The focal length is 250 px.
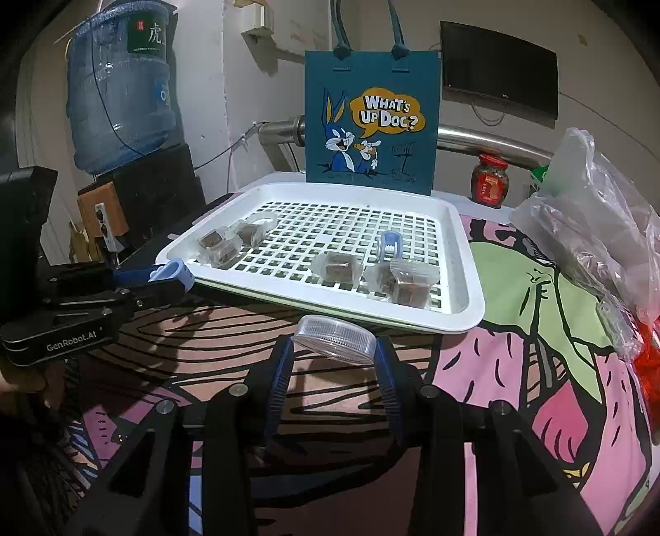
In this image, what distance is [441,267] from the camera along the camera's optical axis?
0.803 feet

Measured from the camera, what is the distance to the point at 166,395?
0.474 ft

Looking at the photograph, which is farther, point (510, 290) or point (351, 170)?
point (351, 170)

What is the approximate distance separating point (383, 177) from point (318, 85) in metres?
0.229

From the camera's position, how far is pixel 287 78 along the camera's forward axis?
0.591 m

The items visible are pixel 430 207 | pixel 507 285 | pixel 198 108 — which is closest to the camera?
pixel 507 285

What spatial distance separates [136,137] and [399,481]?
599mm

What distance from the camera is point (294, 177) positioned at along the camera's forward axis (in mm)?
571

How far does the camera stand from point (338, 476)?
0.109 meters

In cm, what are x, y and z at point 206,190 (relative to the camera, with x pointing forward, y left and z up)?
(57.7, 32.7, 22.6)

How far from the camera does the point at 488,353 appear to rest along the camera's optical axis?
0.554 ft

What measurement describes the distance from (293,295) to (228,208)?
22.6 centimetres

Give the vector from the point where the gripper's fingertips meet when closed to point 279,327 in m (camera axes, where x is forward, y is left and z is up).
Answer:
(0.074, 0.044, -0.005)

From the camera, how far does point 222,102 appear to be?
1.391 feet

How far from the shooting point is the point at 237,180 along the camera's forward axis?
1.789 feet

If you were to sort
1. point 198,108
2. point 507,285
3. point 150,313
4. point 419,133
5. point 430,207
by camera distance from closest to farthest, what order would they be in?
point 150,313 → point 507,285 → point 430,207 → point 419,133 → point 198,108

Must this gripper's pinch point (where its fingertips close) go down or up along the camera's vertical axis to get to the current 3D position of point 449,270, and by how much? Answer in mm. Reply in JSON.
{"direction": "up", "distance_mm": 43}

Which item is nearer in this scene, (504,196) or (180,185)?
(504,196)

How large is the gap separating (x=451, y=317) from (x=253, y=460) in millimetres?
157

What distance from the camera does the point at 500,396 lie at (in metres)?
0.138

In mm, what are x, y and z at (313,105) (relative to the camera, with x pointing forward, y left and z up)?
(414, 36, 336)

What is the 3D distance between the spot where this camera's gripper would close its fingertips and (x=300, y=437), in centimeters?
6.3

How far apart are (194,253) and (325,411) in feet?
0.779

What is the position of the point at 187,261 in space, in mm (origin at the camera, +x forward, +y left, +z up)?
(265, 170, 19)

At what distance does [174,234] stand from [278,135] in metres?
0.377

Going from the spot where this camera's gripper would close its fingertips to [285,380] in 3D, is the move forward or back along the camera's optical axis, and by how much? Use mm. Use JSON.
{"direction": "back", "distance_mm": 35}
